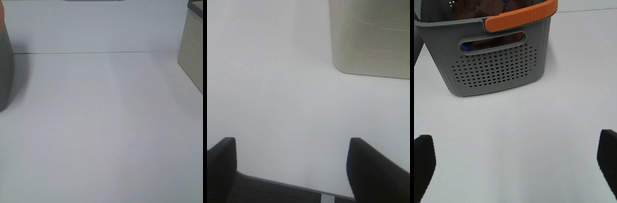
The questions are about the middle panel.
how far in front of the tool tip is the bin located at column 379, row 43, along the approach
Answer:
8.2 in
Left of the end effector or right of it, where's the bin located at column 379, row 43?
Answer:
right
